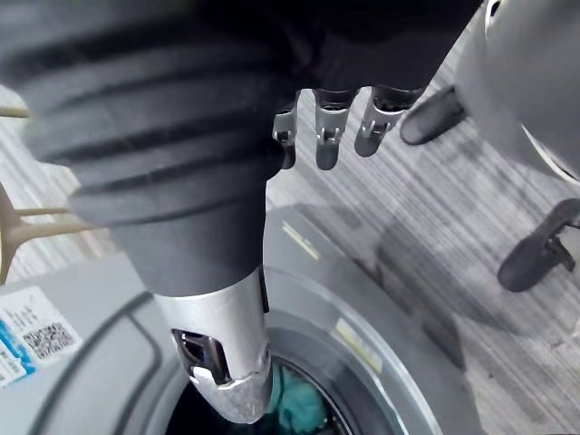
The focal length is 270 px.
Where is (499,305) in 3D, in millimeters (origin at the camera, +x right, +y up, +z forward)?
(446, -157, 561)

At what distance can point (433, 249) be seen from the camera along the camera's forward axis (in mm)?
586

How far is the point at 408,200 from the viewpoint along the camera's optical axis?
58.4 cm

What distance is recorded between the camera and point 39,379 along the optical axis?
0.568 ft

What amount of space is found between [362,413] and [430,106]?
1.719ft

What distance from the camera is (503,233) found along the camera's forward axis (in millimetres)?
530

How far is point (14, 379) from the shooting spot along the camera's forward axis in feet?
0.542

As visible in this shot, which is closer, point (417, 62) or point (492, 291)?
point (417, 62)

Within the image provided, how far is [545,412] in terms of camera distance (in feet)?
1.857

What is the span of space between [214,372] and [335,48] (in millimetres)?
89

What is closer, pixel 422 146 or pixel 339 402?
pixel 339 402

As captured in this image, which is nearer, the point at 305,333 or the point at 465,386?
the point at 305,333

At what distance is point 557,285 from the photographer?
514 millimetres

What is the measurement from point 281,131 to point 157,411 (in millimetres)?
218

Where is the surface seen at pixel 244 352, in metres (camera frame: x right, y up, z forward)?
(-0.011, -0.034, 0.075)

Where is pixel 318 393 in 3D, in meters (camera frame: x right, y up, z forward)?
(0.049, -0.227, 0.377)

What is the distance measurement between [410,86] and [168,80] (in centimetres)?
8.3

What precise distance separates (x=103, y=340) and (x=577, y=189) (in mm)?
721

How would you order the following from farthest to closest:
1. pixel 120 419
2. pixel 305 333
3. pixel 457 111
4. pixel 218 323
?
1. pixel 457 111
2. pixel 305 333
3. pixel 120 419
4. pixel 218 323

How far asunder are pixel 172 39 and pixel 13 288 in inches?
9.74

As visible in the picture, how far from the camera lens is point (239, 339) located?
2.87 inches

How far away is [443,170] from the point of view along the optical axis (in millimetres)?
545

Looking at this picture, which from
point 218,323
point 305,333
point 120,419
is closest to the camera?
point 218,323
